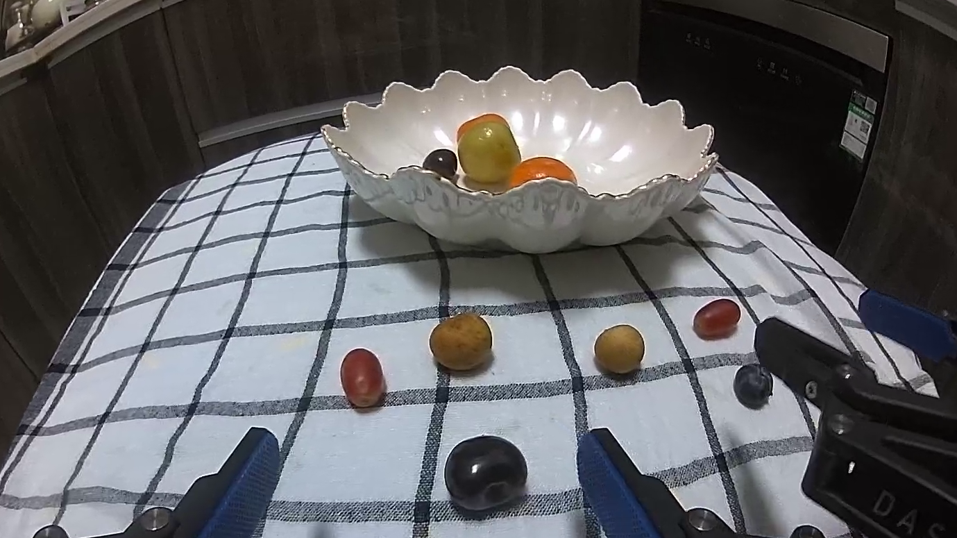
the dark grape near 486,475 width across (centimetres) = 2.8
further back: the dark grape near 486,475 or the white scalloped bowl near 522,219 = white scalloped bowl
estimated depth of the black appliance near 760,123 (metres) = 0.458
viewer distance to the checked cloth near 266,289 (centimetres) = 25.2
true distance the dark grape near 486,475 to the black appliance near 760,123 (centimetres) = 69.1
